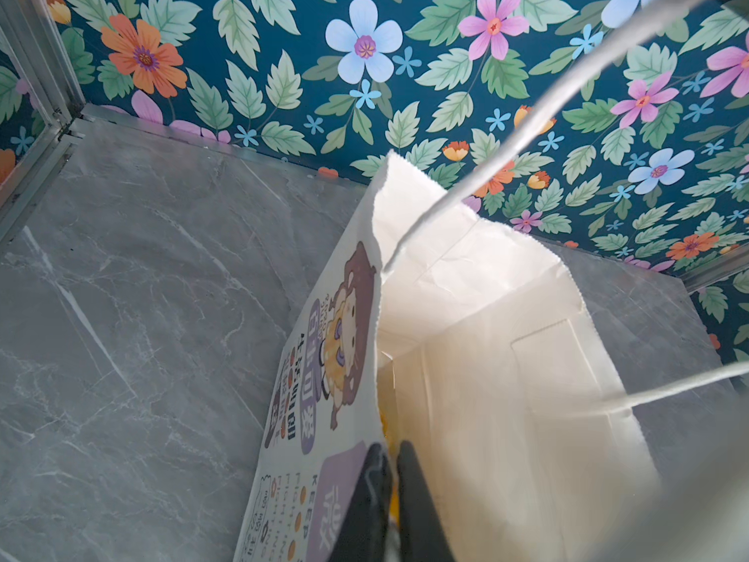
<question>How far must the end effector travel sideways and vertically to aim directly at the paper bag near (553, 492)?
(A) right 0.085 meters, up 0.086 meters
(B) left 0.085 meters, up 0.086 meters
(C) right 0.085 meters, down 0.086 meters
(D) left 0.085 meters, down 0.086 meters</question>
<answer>(C) right 0.085 meters, down 0.086 meters</answer>
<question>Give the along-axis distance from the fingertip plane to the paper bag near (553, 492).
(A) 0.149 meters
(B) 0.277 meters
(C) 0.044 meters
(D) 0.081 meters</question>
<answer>(C) 0.044 meters</answer>
